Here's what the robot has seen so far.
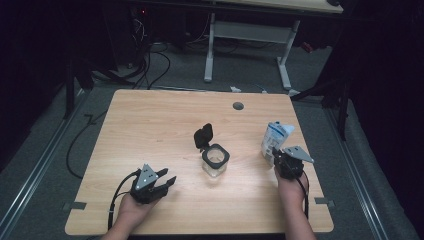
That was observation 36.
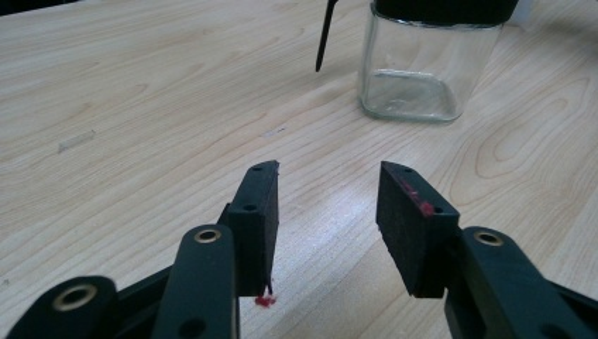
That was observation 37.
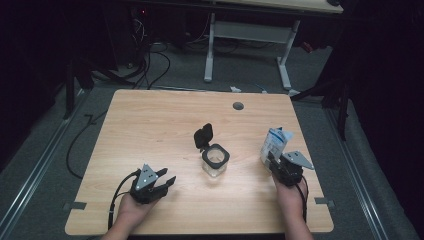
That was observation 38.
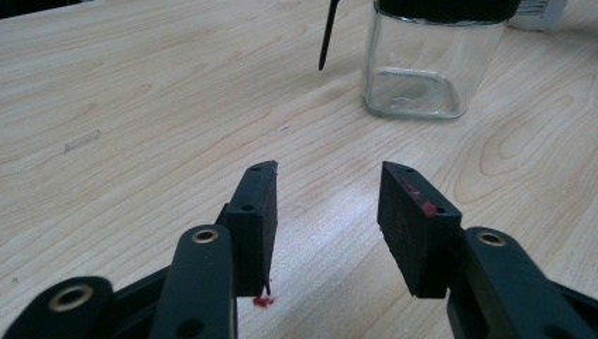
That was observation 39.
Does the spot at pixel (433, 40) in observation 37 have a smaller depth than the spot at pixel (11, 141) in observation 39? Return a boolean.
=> True
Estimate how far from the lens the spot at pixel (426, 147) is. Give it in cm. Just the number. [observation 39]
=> 19.1
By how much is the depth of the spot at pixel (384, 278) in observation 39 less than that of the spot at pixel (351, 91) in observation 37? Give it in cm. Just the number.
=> 10.4
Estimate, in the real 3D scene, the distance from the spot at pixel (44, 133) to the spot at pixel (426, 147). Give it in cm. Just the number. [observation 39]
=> 25.0
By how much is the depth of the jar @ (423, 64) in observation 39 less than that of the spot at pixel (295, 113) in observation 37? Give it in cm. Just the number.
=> 3.7
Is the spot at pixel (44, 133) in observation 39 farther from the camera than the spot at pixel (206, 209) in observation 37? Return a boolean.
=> True
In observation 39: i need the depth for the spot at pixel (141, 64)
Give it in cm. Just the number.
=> 26.7
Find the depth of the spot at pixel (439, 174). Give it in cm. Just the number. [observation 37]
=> 17.7
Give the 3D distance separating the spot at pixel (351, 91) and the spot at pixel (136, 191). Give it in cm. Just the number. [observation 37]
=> 16.5
